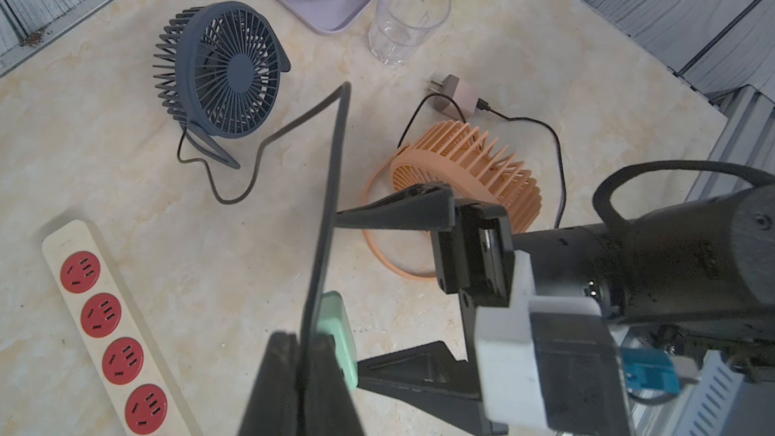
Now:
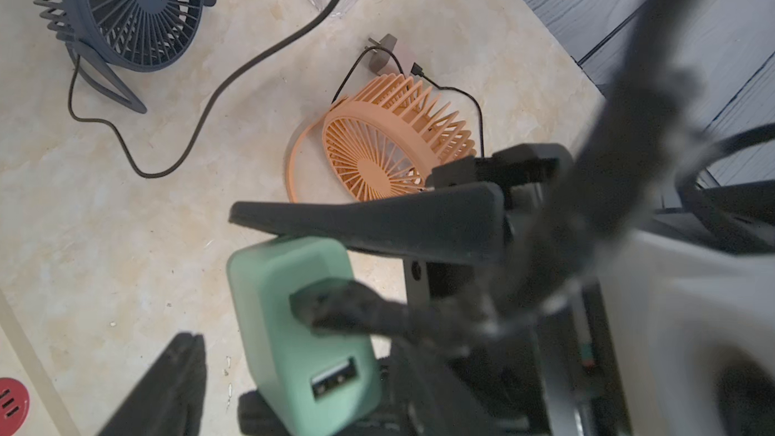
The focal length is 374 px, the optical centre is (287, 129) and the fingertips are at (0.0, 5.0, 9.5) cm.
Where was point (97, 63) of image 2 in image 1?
[202, 135]
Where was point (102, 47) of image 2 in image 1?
[206, 125]
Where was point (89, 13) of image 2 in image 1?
[197, 103]
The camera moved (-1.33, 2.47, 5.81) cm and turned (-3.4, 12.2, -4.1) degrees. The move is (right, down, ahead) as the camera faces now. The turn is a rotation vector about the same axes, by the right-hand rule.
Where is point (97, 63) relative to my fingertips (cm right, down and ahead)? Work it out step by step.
In image 1: (202, 135)
Lens distortion: small, but non-square pixels can throw off triangulation
Depth by eye ≈ 28.8 cm
Right of the camera ≈ -14.7 cm
Down from the camera ≈ -4.8 cm
Offset = (right, down, depth) − fingertips = (-14.7, -4.8, 28.8) − (0.0, 5.0, 9.5) = (-14.7, -9.8, 19.3) cm
Would closing now pinch that exact spot? no
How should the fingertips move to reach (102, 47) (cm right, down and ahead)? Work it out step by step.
In image 1: (206, 125)
Lens distortion: small, but non-square pixels can throw off triangulation
Depth by eye ≈ 27.7 cm
Right of the camera ≈ -13.8 cm
Down from the camera ≈ -5.7 cm
Offset = (right, down, depth) − fingertips = (-13.8, -5.7, 27.7) − (0.0, 5.0, 9.5) = (-13.8, -10.7, 18.2) cm
Would closing now pinch that exact spot? no
